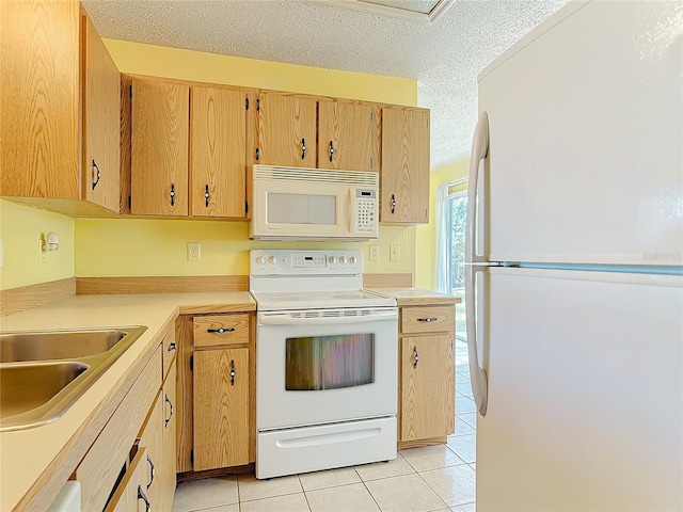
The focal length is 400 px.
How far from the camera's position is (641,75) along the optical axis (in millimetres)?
709

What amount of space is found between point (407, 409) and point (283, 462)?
0.72m

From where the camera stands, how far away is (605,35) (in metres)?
0.78

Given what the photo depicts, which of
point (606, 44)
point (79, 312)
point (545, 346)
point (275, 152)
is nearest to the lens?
point (606, 44)

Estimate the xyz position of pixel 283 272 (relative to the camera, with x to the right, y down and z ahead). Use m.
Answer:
(-0.36, 0.10, 2.47)

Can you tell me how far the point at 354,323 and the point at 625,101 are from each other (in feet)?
5.05

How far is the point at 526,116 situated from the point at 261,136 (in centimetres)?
161

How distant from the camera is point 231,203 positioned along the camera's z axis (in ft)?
7.32

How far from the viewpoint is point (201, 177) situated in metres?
2.19

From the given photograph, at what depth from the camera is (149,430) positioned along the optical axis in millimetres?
1197

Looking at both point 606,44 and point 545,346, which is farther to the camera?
point 545,346

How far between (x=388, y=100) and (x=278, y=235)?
1322mm

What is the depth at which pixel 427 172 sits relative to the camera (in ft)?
8.40

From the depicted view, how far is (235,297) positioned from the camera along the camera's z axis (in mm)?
2188

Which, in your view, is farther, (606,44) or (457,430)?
(457,430)

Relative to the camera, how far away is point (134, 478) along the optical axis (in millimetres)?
980

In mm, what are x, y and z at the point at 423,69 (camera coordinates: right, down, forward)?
(546, -1246, 2646)

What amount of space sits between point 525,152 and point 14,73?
168 cm

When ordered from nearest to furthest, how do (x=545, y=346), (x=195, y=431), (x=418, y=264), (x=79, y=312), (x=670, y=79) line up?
1. (x=670, y=79)
2. (x=545, y=346)
3. (x=79, y=312)
4. (x=195, y=431)
5. (x=418, y=264)

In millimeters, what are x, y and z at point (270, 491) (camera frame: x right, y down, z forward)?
(-344, 1139, 1915)

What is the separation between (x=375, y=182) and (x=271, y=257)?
79 centimetres

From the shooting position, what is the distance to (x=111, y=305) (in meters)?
1.82

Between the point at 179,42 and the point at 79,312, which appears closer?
the point at 79,312
